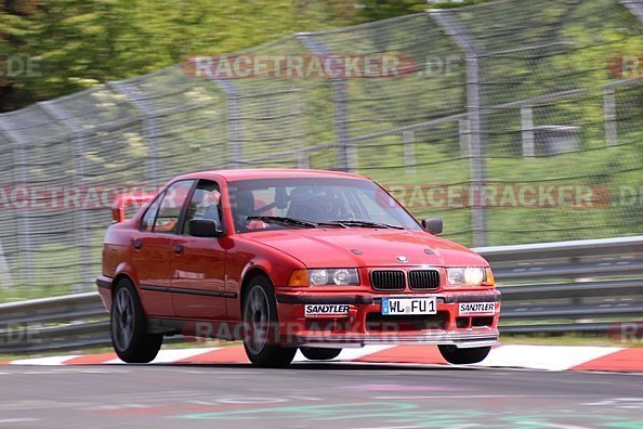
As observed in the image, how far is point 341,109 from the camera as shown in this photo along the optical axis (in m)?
27.6

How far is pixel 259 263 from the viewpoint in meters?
19.4

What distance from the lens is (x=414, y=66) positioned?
26614 mm

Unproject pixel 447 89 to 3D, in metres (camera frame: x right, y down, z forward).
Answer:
(1.14, -1.13, 25.93)

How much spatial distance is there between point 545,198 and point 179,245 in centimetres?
400

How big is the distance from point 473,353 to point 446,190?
5.64 metres

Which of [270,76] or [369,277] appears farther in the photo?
[270,76]

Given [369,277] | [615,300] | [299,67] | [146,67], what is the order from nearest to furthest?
[369,277]
[615,300]
[299,67]
[146,67]

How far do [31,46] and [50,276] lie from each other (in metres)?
23.9

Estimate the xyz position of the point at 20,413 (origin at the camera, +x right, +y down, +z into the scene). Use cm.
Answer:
(-112, 73, 1057)

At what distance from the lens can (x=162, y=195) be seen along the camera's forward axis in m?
23.2

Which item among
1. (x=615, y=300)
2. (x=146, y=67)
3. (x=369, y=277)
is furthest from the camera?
(x=146, y=67)

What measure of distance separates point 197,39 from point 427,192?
32.4m

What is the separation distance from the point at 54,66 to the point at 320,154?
29360 millimetres

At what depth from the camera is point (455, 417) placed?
33.1 feet

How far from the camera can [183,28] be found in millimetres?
58478

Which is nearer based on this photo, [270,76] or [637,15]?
[637,15]

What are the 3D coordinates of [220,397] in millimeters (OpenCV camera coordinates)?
(-451, 812, 12724)

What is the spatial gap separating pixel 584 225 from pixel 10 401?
13034 millimetres

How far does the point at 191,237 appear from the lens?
21.7m

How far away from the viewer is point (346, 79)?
27.3m

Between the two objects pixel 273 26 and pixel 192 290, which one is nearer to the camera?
pixel 192 290

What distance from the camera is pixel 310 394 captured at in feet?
42.1
